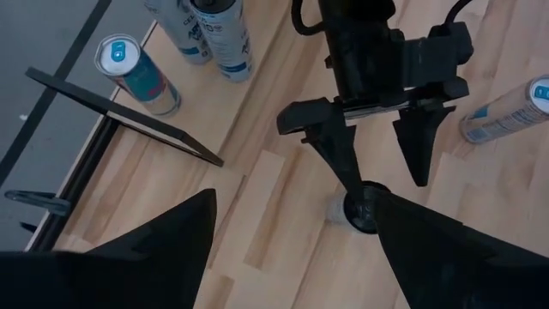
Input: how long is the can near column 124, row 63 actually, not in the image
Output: 13.1 centimetres
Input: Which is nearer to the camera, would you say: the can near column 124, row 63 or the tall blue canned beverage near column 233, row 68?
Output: The can
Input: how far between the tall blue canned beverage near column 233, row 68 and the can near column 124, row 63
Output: 14.3 centimetres
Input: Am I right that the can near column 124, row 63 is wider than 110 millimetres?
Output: No
